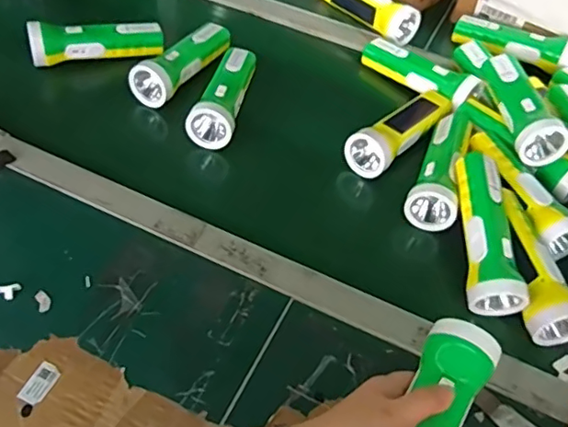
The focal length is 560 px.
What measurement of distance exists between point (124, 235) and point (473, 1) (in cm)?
64.2

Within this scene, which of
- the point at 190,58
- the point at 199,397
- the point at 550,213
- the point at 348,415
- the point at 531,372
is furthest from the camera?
the point at 190,58

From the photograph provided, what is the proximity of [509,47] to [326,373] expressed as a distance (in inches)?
23.19

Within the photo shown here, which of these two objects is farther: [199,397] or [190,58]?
[190,58]

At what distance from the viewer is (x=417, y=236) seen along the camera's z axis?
642mm

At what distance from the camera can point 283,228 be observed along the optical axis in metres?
0.70

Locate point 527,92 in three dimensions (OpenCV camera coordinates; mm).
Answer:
(281, -139, 664)

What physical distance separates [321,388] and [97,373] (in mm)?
189

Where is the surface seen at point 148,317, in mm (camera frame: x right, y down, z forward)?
(-123, 95, 501)

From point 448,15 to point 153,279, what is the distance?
0.66 m

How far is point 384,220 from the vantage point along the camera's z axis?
0.66 m

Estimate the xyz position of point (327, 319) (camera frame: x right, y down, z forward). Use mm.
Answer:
(40, 99, 517)

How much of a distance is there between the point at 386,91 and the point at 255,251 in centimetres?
35.1

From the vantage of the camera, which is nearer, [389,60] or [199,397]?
[199,397]

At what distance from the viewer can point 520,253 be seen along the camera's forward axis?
0.55 metres

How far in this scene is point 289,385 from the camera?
0.47m

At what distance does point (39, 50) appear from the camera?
713 millimetres

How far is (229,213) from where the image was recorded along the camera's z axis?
0.69m

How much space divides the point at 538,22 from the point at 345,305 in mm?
585

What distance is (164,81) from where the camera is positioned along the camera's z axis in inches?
27.21

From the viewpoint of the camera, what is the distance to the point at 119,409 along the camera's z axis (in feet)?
1.45

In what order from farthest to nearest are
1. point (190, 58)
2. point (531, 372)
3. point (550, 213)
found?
point (190, 58) → point (550, 213) → point (531, 372)

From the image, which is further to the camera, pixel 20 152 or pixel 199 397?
pixel 20 152
